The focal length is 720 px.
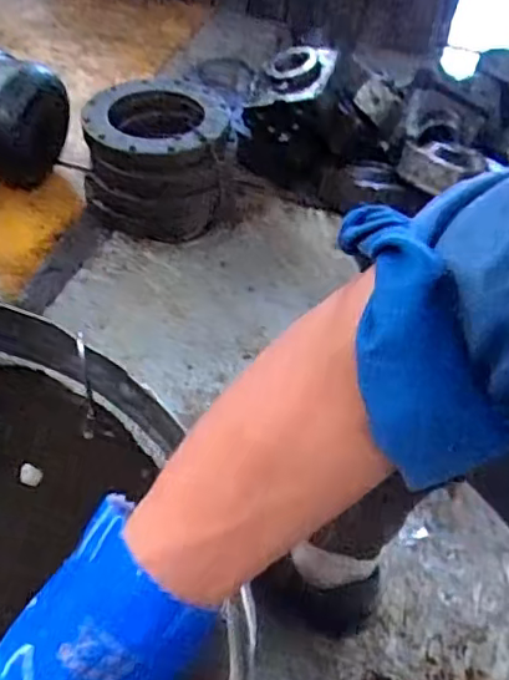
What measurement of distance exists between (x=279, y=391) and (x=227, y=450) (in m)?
0.040

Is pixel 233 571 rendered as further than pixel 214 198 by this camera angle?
No

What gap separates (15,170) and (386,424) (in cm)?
123.9

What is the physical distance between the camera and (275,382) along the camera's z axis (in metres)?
0.313

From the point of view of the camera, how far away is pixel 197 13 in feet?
6.987

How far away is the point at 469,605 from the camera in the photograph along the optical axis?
893mm

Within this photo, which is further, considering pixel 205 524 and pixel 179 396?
pixel 179 396

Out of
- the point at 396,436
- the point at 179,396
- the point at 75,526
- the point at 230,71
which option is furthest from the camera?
the point at 230,71

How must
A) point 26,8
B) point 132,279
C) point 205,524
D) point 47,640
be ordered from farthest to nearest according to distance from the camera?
point 26,8
point 132,279
point 47,640
point 205,524

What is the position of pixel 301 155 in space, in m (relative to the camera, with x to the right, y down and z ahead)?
(0.095, -0.378, 1.487)

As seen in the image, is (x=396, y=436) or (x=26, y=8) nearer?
(x=396, y=436)

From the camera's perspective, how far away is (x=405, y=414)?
26.7 centimetres

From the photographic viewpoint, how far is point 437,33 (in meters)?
2.567

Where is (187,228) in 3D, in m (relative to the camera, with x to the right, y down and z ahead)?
(-0.124, -0.204, 1.315)

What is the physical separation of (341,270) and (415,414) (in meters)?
1.065

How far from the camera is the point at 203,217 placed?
4.307 feet

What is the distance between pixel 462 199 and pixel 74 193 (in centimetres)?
126.4

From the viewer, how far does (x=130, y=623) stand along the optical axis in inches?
13.96

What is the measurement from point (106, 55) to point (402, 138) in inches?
33.07

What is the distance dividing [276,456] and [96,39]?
6.226 ft

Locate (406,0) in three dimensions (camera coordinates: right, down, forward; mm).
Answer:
(501, -1124, 2439)

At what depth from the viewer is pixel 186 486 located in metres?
0.339

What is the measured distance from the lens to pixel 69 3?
6.996 feet
